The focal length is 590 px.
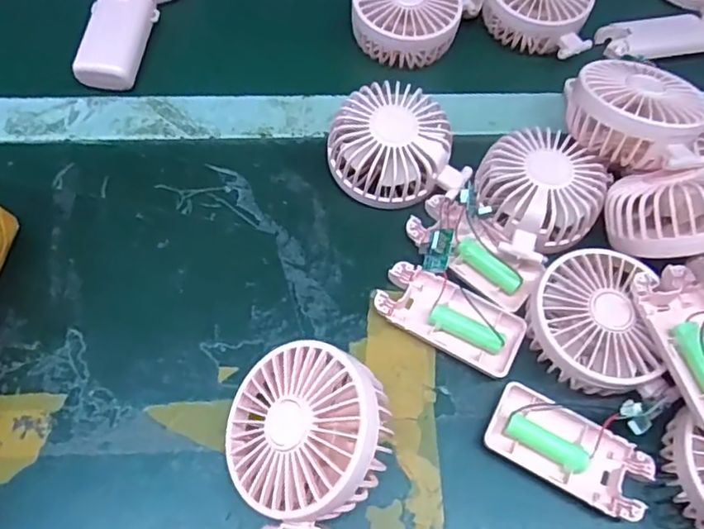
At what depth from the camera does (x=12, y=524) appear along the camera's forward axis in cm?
32.1

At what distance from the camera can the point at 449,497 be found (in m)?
0.34

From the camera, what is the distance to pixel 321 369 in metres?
0.30

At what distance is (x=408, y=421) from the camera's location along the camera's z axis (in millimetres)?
362

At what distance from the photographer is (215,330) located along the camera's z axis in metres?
0.38

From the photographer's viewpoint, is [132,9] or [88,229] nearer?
[88,229]

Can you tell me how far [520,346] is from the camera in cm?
37.6

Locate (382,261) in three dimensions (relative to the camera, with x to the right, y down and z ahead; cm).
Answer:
(2.1, -0.2, 40.7)

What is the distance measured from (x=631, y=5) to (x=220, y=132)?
0.40 metres

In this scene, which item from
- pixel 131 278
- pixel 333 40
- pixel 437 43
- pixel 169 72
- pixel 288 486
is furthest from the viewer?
pixel 333 40

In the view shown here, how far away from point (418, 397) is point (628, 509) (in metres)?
0.13

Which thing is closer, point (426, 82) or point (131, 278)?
point (131, 278)

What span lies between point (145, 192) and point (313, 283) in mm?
142

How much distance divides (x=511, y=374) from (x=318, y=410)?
139mm

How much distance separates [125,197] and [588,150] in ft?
1.07

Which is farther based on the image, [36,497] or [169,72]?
[169,72]

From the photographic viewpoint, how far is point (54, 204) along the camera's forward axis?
1.360 feet

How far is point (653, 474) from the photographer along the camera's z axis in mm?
340

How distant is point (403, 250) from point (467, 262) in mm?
44

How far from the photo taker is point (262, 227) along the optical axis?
418mm

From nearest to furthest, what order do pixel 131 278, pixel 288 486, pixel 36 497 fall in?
pixel 288 486, pixel 36 497, pixel 131 278

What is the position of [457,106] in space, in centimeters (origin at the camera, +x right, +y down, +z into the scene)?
(8.4, -12.6, 47.2)

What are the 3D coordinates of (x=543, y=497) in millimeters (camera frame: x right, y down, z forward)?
(112, 136, 346)
